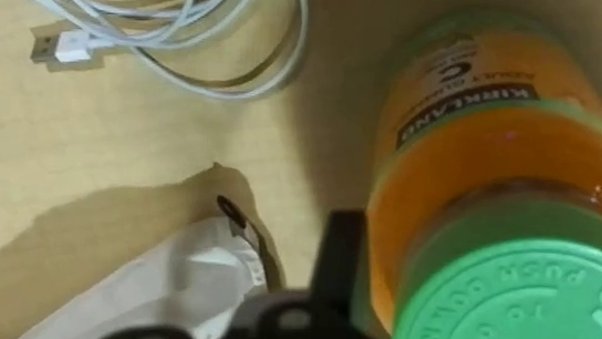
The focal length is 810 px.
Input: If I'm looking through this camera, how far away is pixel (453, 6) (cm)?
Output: 34.3cm
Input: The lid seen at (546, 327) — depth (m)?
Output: 0.185m
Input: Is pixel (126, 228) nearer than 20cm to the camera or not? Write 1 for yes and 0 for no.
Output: 0
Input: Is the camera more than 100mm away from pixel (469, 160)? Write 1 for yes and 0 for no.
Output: 1
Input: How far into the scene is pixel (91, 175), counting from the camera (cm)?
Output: 39.8cm
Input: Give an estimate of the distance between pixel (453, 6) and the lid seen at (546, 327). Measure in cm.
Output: 19.1cm
